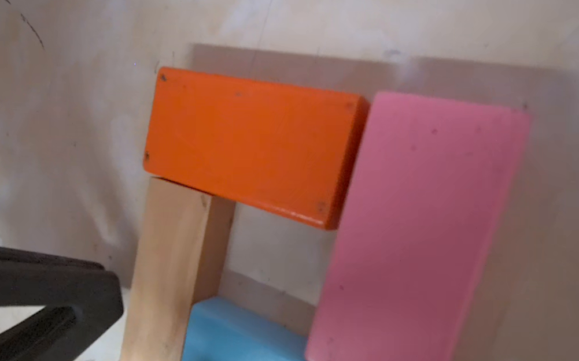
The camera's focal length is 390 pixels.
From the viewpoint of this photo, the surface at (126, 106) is 136 mm away.
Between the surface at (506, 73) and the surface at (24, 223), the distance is 181 mm.
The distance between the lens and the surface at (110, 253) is 137 mm.
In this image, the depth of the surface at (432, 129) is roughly 83 mm.
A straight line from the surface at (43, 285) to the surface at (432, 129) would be 108 mm long.
